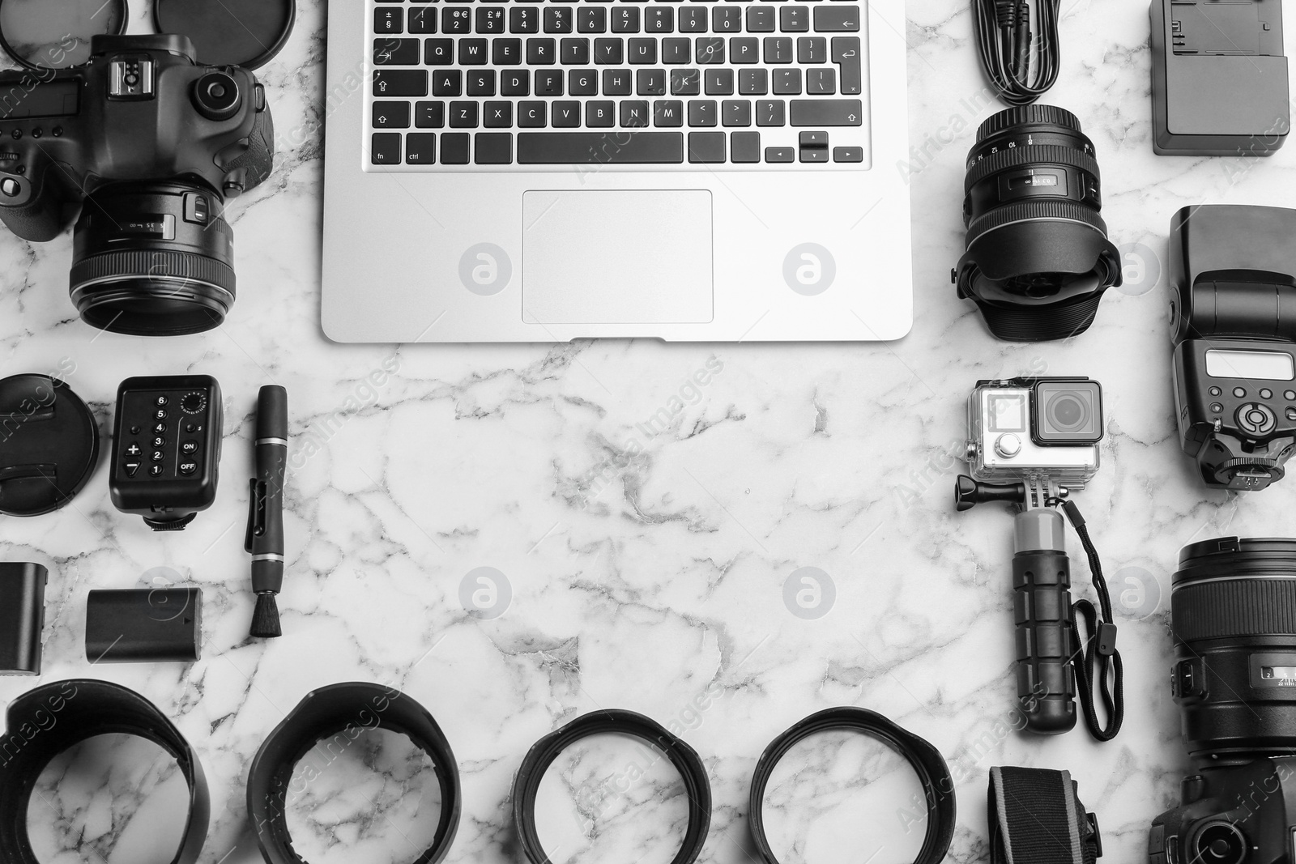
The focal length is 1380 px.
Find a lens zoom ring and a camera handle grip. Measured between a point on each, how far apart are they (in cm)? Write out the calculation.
Lens zoom ring: pixel (153, 267), depth ≈ 72.2 cm
Camera handle grip: pixel (1043, 622), depth ≈ 73.2 cm
Offset in the image plane ≈ 50.3 cm
Depth offset = 73.2 - 72.2 = 1.0 cm
Total distance = sqrt(offset in the image plane^2 + depth offset^2) = sqrt(50.3^2 + 1.0^2) = 50.3 cm
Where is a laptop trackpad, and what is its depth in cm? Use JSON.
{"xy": [617, 257], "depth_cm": 77.4}
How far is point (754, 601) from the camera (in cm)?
76.1
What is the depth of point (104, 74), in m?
0.714
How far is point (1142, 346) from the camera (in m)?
0.795
